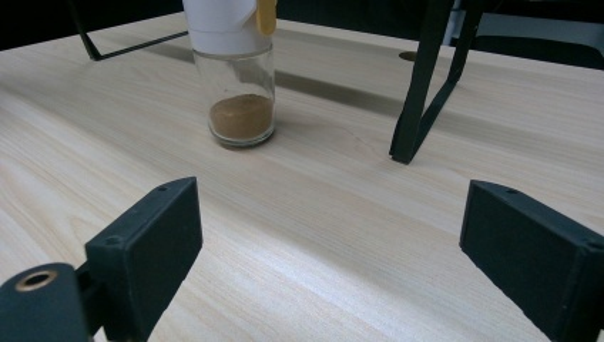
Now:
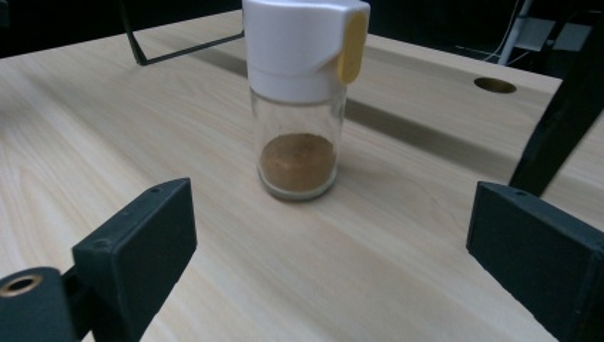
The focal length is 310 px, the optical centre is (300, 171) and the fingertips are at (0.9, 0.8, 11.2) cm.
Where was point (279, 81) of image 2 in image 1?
[214, 38]
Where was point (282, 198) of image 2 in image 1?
[231, 147]
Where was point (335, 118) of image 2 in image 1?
[265, 70]
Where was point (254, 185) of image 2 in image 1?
[207, 141]
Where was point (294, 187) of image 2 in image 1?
[239, 134]
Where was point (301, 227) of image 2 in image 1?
[247, 165]
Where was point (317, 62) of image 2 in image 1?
[240, 18]
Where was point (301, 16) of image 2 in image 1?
out of view
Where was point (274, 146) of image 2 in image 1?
[221, 104]
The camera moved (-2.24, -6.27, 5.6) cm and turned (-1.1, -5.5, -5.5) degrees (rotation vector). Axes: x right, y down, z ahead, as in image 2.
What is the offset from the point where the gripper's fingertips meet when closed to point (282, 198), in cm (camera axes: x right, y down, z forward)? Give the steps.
Match in image 1: (231, 147)
Lens distortion: small
Corrected for the turn = (231, 147) rotated by (1.1, 5.5, 5.5) degrees = (264, 136)
Disparity in y = 136 - 198 = -62 px
Pixels from centre = 136 - 171 = -35 px
Depth = (focal length × move down - pixels from centre × move ahead) / disparity = (310 × (-6.27) - (-35) × 5.6) / (-62) = (-1943.7 - (-196)) / (-62) = -1747.7 / (-62) = 28.2 cm
Right of the camera = (x - centre x) × depth / focal length = (282 - 300) × 28.2 / 310 = -1.6 cm
Down from the camera = (y - centre y) × depth / focal length = (198 - 171) × 28.2 / 310 = 2.5 cm
Offset = (right, down, depth) - fingertips = (-1.6, 2.5, 28.2) - (0.9, 0.8, 11.2) = (-2.5, 1.7, 17.0) cm
If I closed now, would that point be between the fingertips? no
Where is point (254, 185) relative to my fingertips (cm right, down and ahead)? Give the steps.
Match in image 1: (207, 141)
Lens distortion: small
Corrected for the turn = (207, 141) rotated by (1.1, 5.5, 5.5) degrees = (242, 129)
Disparity in y = 129 - 185 = -56 px
Pixels from centre = 129 - 171 = -42 px
Depth = (focal length × move down - pixels from centre × move ahead) / disparity = (310 × (-6.27) - (-42) × 5.6) / (-56) = (-1943.7 - (-235.2)) / (-56) = -1708.5 / (-56) = 30.5 cm
Right of the camera = (x - centre x) × depth / focal length = (254 - 300) × 30.5 / 310 = -4.5 cm
Down from the camera = (y - centre y) × depth / focal length = (185 - 171) × 30.5 / 310 = 1.4 cm
Offset = (right, down, depth) - fingertips = (-4.5, 1.4, 30.5) - (0.9, 0.8, 11.2) = (-5.4, 0.6, 19.3) cm
If I closed now, would that point be between the fingertips? no
